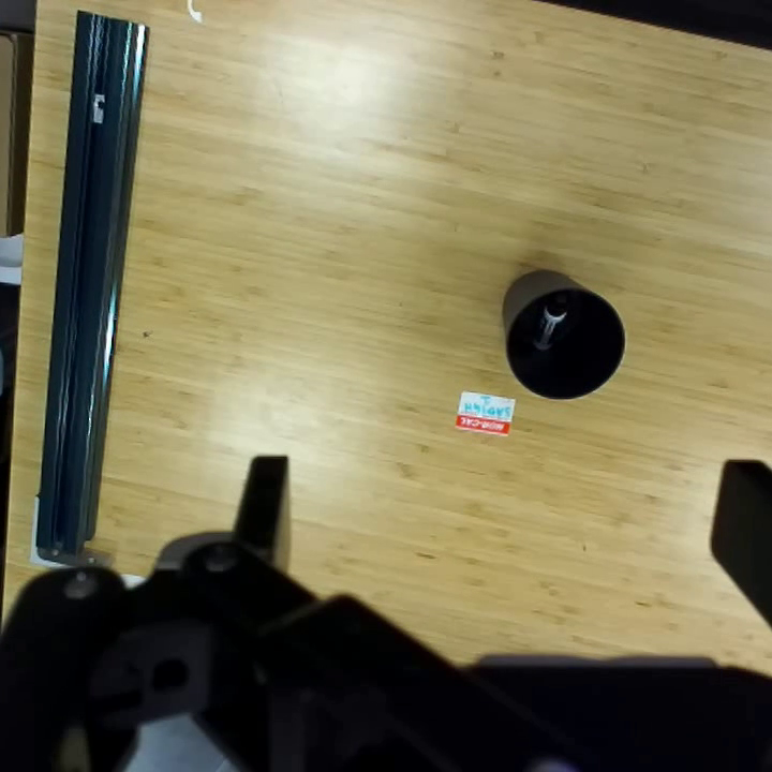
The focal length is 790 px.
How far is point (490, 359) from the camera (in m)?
0.739
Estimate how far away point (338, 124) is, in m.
0.676
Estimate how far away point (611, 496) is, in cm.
77.9
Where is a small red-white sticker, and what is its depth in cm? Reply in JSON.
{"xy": [481, 411], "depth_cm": 75.8}
